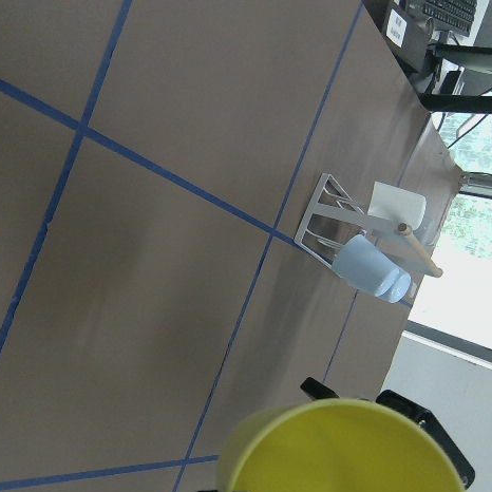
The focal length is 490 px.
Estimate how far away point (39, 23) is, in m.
0.438
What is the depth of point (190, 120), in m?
0.598
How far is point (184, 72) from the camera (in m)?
0.571
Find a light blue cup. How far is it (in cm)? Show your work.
Pixel: (360, 263)
Opposite edges: (342, 247), (388, 289)
Size in the image = √((388 − 342)² + (289 − 247)²) = 62 px
True size ≈ 9.7 cm
Depth = focal length × true size ÷ size in the image = 490 × 9.7 ÷ 62 = 76.7 cm
